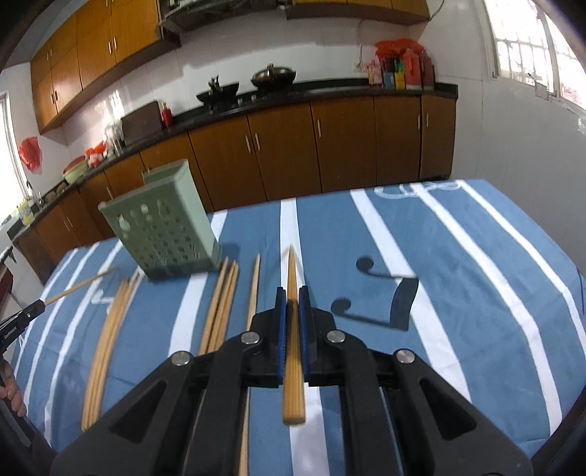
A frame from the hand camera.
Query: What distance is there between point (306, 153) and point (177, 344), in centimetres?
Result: 133.0 centimetres
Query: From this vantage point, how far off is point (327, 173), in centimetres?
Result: 144.7 centimetres
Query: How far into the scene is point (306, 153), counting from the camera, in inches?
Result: 53.0 inches
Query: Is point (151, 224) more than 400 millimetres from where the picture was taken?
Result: no
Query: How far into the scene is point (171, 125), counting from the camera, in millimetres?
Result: 1507 millimetres
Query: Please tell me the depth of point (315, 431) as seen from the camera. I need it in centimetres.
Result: 12.9 centimetres
